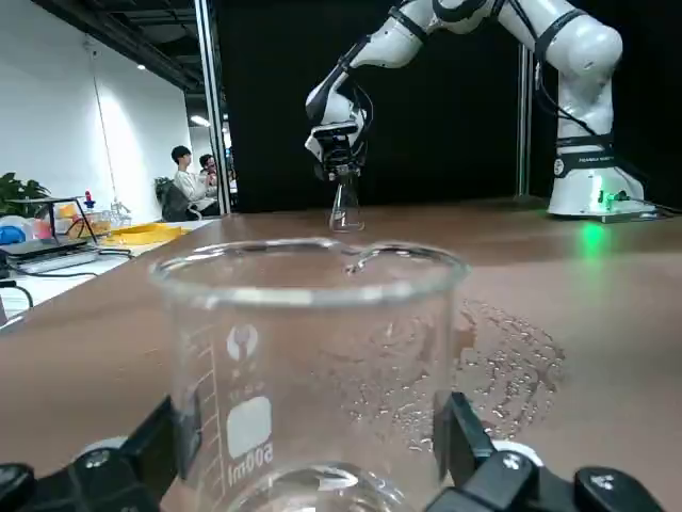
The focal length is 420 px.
the depth at point (278, 191)? Tell me briefly.
The distance from the camera to point (278, 191) is 158.7 centimeters.
Identify the one closer to the camera: point (336, 293) or point (246, 36). Tell me briefly.
For point (336, 293) versus point (246, 36), closer to the camera is point (336, 293).
If I'm looking through this camera, how far away is point (454, 232)? Tell me briefly.
From where the picture was taken, point (454, 232) is about 88.4 centimeters away.
Less than 49 centimeters from the camera: is that where point (653, 20) is?
no
Depth reading at point (644, 122)? Tell me briefly.
In this image, the depth of point (644, 122) is roughly 93.3 centimeters.
Report the point-to-point distance between point (278, 191) and point (644, 122). Tell me briefly.
The real-world distance between point (278, 191) and point (644, 122) is approximately 114.0 centimeters.
how far is point (454, 232) from point (246, 36) in real life
Tell me briefly.
Taking depth into account, point (246, 36) and point (454, 232) are 109.1 centimeters apart.
Could you tell me how far apart point (653, 20) and point (336, 293) really are? Tell me briefly.
The straight-line distance between point (653, 20) and point (336, 293) is 118.8 centimeters.
